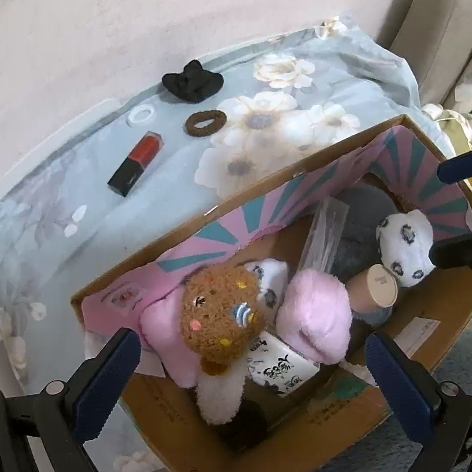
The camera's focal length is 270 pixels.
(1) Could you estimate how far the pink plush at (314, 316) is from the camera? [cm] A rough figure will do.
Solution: 18cm
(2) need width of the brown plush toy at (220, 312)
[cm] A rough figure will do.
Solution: 6cm
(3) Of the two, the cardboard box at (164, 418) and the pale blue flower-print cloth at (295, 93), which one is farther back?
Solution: The pale blue flower-print cloth
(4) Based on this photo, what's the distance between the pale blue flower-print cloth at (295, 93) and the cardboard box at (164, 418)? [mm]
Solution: 409mm
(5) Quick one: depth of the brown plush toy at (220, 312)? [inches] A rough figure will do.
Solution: 8in
